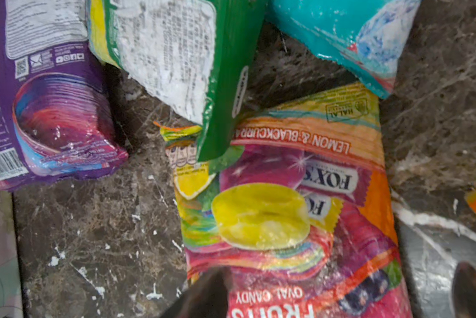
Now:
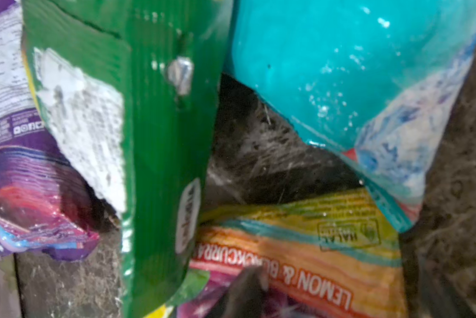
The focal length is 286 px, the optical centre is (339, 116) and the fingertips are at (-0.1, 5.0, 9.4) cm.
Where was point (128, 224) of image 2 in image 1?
[213, 83]
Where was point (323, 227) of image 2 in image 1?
[330, 107]
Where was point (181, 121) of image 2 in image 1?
[249, 17]
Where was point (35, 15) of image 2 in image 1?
out of view
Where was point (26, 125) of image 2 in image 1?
[69, 56]
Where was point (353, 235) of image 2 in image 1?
[350, 110]
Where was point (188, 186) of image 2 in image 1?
[244, 68]
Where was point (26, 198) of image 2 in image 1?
[63, 118]
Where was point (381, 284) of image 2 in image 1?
[369, 138]
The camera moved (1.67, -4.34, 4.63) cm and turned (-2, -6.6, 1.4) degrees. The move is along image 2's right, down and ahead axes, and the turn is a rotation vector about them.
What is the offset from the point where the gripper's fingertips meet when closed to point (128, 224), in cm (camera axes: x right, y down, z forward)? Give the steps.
In image 1: (213, 83)
Lens distortion: small
With the camera's turn undone = (213, 83) rotated by (2, 6.6, -1.4) degrees = (249, 77)
Shift in y = 77 - 224 = -147 px
Pixels from centre = 77 - 116 = -39 px
Depth = (focal length · move down - pixels from centre · move ahead) / shift = (286 · (-4.34) - (-39) · 4.63) / (-147) = (-1241.24 - (-180.57)) / (-147) = -1060.67 / (-147) = 7.2 cm
Right of the camera ≈ -5.3 cm
Down from the camera ≈ 2.5 cm
From the fingertips = (right, down, depth) - fingertips = (-5.3, 2.5, 7.2) - (-0.1, 5.0, 9.4) = (-5.2, -2.5, -2.2) cm
Is that point where the fingertips would close? no
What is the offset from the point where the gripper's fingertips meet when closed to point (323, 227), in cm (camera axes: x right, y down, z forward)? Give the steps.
In image 1: (330, 107)
Lens distortion: small
With the camera's turn undone = (330, 107) rotated by (2, 6.6, -1.4) degrees = (363, 97)
Shift in y = 97 - 227 = -130 px
Pixels from centre = 97 - 116 = -19 px
Depth = (focal length · move down - pixels from centre · move ahead) / shift = (286 · (-4.34) - (-19) · 4.63) / (-130) = (-1241.24 - (-87.97)) / (-130) = -1153.27 / (-130) = 8.9 cm
Right of the camera ≈ -0.5 cm
Down from the camera ≈ 3.2 cm
From the fingertips = (right, down, depth) - fingertips = (-0.5, 3.2, 8.9) - (-0.1, 5.0, 9.4) = (-0.4, -1.8, -0.5) cm
Is that point where the fingertips would close? no
